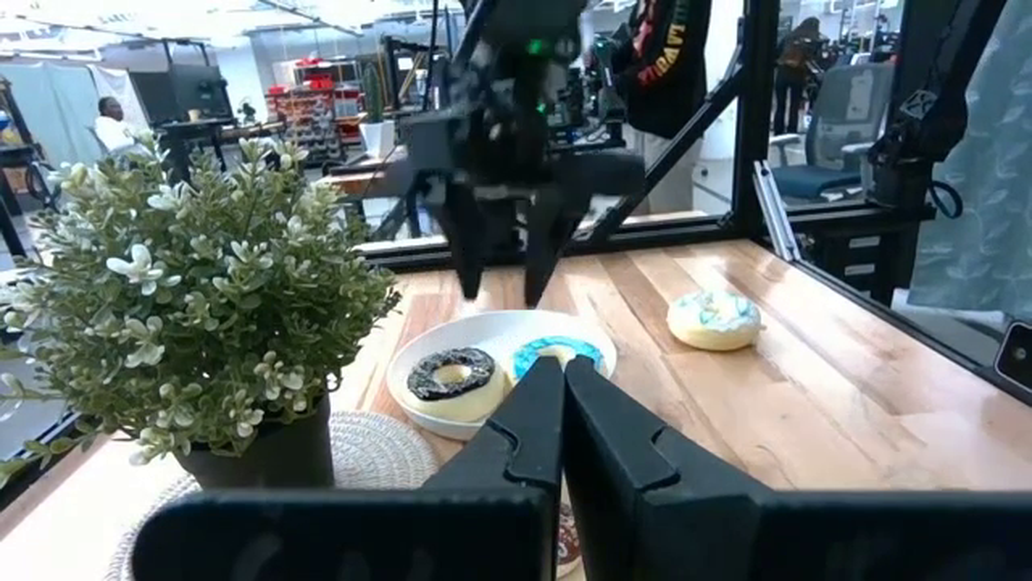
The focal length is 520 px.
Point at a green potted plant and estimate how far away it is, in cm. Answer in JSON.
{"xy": [199, 309], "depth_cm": 21.4}
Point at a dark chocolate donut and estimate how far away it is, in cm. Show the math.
Location: (471, 357)
Edge pixels: (409, 382), (494, 365)
Span in the image = √((494 - 409)² + (382 - 365)²) = 87 px
Actual span ≈ 6.8 cm
Depth = focal length × actual span / span in the image = 520 × 6.8 / 87 = 40.6 cm
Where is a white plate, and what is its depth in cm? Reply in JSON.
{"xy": [495, 331], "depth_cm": 53.2}
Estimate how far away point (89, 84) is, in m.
3.445
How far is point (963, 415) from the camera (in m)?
0.365
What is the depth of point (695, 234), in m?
0.783
